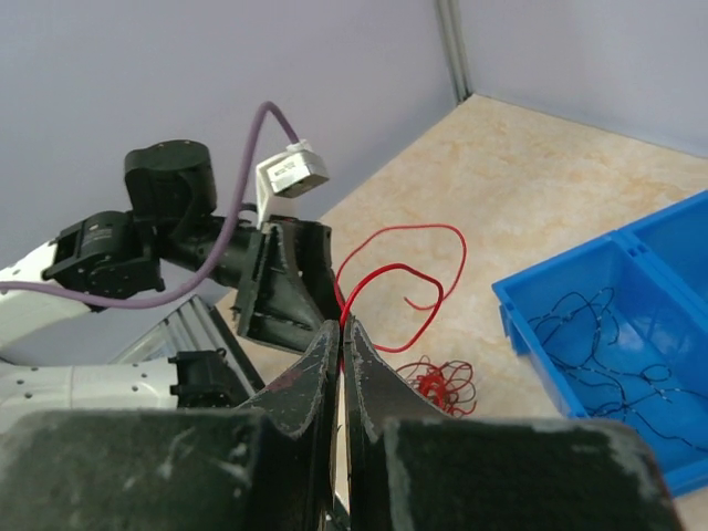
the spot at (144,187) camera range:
34.4 centimeters
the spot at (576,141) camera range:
74.4 centimeters
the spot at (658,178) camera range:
63.7 centimeters
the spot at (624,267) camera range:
48.0 centimeters
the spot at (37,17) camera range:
53.1 centimeters
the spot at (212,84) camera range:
68.4 centimeters
